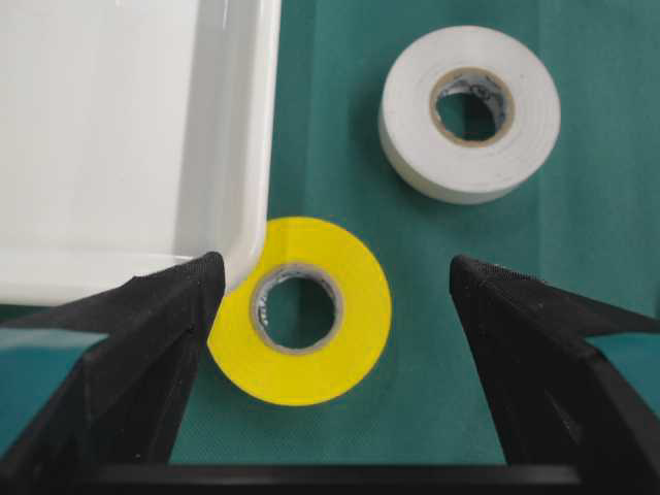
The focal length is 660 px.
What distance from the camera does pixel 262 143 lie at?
0.246m

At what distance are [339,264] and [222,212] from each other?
51mm

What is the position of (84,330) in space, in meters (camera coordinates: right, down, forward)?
(-0.038, 0.014, 0.106)

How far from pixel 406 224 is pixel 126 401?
175 mm

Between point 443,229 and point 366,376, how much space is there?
7.2 centimetres

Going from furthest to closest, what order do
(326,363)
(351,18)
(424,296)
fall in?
(351,18) > (424,296) > (326,363)

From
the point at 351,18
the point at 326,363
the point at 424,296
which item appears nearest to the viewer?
the point at 326,363

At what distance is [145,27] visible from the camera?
0.297m

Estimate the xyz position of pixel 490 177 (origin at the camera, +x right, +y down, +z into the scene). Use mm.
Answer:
(71, -27, 271)

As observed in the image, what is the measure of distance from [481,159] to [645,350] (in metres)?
0.186

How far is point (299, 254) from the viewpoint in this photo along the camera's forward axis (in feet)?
0.858

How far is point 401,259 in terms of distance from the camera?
0.922 feet

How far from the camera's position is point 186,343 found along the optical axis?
143 mm

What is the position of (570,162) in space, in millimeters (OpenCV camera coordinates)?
(113, -36, 294)

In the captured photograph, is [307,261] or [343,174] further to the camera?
[343,174]

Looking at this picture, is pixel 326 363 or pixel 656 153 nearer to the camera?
pixel 326 363

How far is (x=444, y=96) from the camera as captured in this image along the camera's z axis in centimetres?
29.8

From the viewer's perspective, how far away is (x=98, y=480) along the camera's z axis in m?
0.085

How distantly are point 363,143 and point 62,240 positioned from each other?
13.6 centimetres

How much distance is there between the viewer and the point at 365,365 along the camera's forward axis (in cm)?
25.1

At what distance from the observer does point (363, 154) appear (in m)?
0.291

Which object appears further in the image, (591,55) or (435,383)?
(591,55)

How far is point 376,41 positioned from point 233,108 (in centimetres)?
8.0
